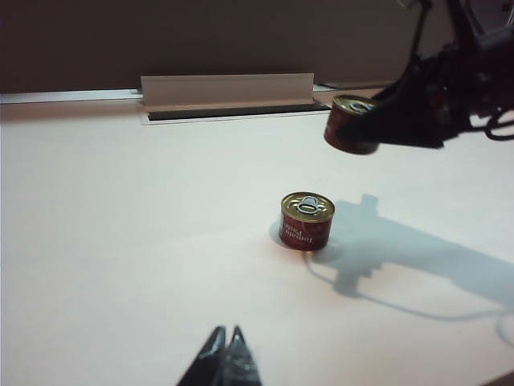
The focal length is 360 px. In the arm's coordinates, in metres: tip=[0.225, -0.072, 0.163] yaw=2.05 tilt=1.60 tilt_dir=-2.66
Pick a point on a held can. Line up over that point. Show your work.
Held can: at (337, 129)
Spot straight below the gripper: below the image
Offset right in the image ≈ 0.073 m
Offset up in the image ≈ 0.244 m
Image right, in the arm's axes = (cos(yaw), sin(yaw)) = (cos(2.05), sin(2.05)) = (-0.461, 0.887)
Image up, in the arm's axes = (-sin(yaw), cos(yaw)) = (-0.887, -0.461)
Move = offset right × image right + offset up × image up = 0.073 × (-0.461, 0.887) + 0.244 × (-0.887, -0.461) = (-0.250, -0.048) m
Target = tip + move = (0.225, -0.072) + (-0.250, -0.048) = (-0.025, -0.120) m
Distance to move = √((-0.250)² + (-0.048)²) = 0.255 m
Already lined up (within 0.02 m)? 0.255 ≥ 0.02, so no
